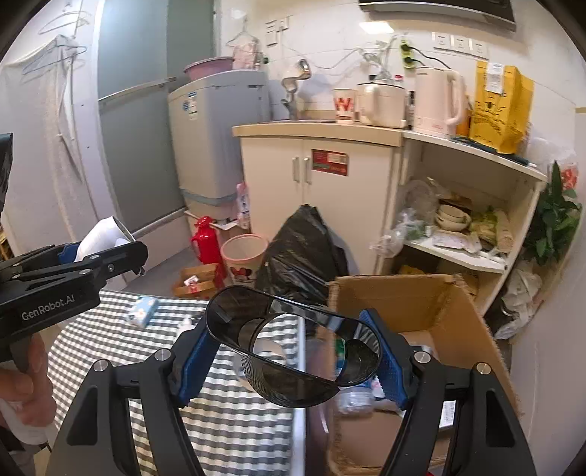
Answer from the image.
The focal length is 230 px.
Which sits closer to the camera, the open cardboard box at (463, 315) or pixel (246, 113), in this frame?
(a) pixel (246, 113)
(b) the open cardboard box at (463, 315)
b

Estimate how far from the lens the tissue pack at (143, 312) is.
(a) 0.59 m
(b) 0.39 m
b

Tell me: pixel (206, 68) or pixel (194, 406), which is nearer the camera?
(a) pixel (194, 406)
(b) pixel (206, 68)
a

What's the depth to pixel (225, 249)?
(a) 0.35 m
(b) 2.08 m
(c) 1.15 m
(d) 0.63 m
c

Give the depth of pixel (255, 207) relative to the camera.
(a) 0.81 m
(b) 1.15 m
b

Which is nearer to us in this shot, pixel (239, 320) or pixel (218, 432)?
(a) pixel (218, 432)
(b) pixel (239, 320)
b

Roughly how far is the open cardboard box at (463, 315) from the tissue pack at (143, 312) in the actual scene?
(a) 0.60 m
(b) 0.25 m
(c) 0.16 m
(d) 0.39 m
a

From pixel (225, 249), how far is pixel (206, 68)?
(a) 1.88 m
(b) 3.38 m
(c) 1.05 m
c

